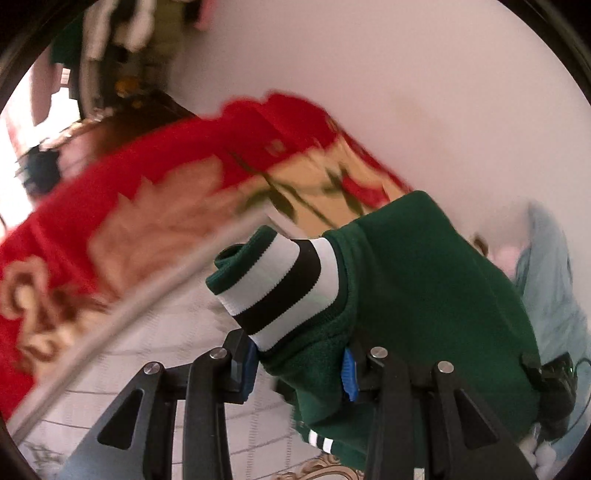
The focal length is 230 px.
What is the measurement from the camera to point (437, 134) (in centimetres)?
56.7

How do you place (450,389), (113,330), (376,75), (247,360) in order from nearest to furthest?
(450,389), (247,360), (113,330), (376,75)

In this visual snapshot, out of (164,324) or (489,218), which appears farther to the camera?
(489,218)

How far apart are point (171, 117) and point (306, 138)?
106.5cm

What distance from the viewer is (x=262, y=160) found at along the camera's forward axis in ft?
1.644

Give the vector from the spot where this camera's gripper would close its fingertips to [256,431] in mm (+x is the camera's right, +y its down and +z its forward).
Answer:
(-54, 204, 94)

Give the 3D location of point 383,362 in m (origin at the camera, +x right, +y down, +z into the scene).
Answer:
(0.031, 0.040, 0.069)

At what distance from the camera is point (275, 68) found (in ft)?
2.295

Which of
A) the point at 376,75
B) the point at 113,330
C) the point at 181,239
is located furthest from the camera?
the point at 376,75

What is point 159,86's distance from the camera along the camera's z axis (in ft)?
3.263

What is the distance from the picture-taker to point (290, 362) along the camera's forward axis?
0.279 ft

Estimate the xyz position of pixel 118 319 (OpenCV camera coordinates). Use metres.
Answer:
(-0.238, 0.092, 0.221)

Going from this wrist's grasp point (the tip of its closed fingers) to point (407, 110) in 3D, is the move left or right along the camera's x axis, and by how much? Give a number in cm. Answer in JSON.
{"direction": "right", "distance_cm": 36.2}

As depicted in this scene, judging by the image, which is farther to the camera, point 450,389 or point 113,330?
point 113,330

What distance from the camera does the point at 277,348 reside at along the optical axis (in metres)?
0.086

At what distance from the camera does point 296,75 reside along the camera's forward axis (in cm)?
68.8

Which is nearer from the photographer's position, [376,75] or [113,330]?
[113,330]

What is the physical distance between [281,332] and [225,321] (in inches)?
9.35

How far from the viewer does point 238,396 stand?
64 millimetres

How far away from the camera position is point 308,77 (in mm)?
672

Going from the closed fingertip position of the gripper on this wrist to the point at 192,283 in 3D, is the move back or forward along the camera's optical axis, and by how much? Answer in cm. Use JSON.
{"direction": "forward", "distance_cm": 16.9}

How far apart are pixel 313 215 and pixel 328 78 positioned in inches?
22.56

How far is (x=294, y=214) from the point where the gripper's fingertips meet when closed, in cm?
34.5

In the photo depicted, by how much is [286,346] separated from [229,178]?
16.32 inches

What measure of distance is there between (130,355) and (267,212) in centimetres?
33.9

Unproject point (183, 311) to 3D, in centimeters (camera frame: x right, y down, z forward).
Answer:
(-15.4, 8.4, 27.2)
